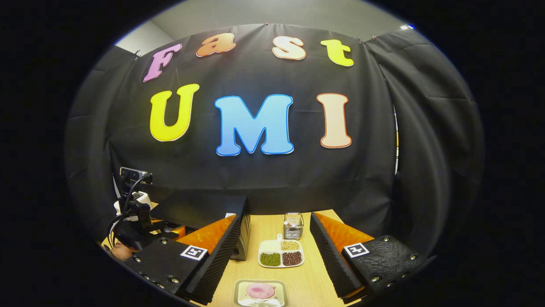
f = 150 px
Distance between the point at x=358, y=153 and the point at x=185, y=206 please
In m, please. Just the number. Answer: 0.813
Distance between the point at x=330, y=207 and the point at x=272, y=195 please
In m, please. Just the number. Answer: 0.332
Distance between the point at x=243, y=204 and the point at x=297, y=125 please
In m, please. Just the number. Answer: 0.423
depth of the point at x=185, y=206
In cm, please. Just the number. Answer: 40.0
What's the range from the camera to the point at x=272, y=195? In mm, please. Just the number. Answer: 637
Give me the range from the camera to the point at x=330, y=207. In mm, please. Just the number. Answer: 663
